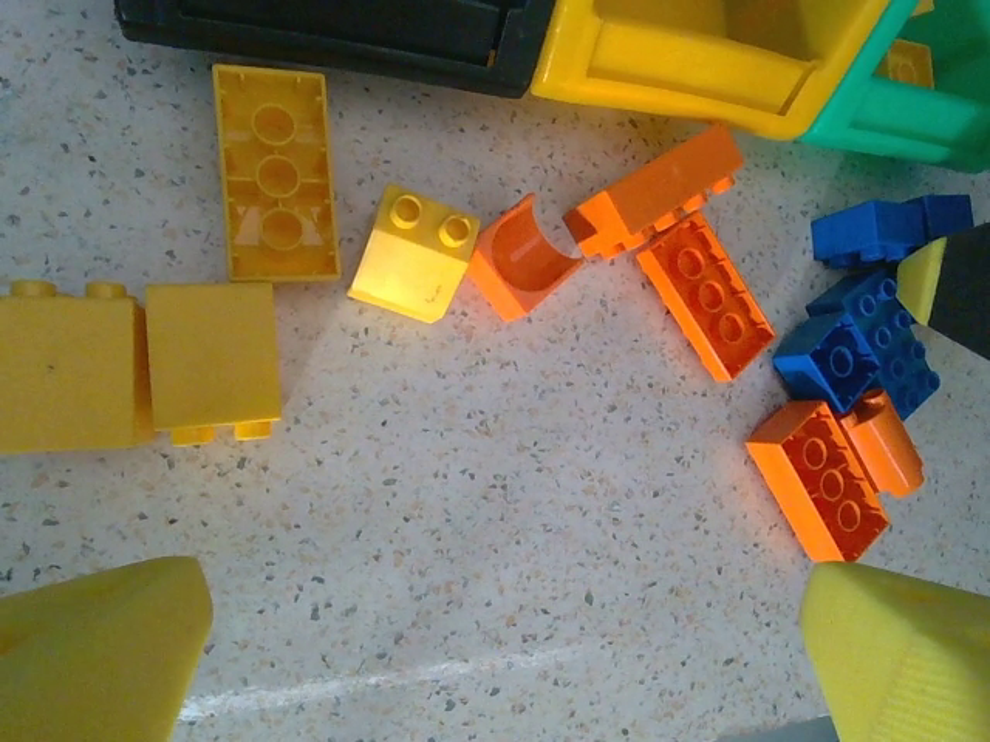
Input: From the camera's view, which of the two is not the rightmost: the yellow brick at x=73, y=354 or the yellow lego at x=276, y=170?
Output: the yellow brick
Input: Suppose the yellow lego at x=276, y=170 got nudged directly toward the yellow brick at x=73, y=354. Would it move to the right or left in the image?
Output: left
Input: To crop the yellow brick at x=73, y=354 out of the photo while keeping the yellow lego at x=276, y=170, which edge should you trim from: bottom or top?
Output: bottom
